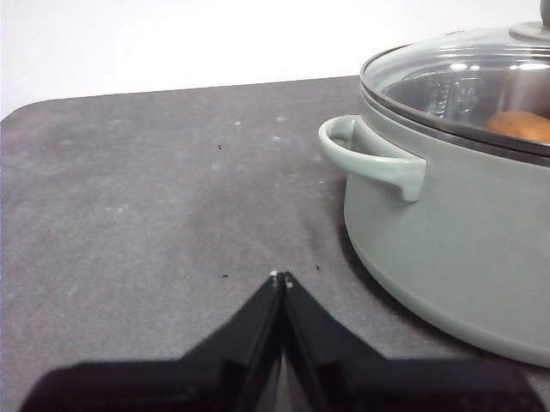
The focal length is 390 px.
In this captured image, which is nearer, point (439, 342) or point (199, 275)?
point (439, 342)

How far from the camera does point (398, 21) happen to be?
73.8 centimetres

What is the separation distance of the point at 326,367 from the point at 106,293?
0.896 ft

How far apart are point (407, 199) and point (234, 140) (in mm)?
357

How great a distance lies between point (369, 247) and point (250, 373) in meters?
0.195

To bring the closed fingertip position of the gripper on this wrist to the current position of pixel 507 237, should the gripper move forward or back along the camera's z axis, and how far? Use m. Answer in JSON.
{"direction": "forward", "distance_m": 0.048}

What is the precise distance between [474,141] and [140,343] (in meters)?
0.231

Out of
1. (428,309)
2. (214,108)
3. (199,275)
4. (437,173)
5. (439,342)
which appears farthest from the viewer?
(214,108)

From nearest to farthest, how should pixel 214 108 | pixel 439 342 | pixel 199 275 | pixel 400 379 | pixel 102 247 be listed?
1. pixel 400 379
2. pixel 439 342
3. pixel 199 275
4. pixel 102 247
5. pixel 214 108

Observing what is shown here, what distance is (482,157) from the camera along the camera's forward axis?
0.174m

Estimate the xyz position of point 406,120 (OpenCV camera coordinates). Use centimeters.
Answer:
(6.5, -4.5, 20.4)

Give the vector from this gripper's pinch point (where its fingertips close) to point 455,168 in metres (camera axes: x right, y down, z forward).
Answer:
(0.082, -0.045, 0.052)

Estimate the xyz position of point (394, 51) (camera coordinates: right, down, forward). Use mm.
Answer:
(88, -121, 306)

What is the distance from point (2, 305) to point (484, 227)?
1.074 feet

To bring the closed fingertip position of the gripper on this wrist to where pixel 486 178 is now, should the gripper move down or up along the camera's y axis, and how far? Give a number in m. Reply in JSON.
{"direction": "up", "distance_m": 0.039}

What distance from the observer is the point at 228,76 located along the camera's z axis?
0.741m

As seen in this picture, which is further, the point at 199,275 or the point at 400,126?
the point at 199,275

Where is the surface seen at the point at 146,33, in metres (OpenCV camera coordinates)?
(-0.235, -0.301, 0.682)

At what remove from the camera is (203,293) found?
294 mm

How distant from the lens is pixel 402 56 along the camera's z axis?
0.305 metres

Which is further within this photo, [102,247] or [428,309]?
[102,247]

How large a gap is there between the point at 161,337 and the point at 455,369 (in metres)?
0.240

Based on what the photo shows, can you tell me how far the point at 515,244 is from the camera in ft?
0.590

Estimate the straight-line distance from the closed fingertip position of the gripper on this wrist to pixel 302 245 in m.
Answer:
0.204

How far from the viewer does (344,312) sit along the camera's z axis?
0.273 m

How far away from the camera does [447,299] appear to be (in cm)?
21.7

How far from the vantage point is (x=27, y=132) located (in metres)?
0.583
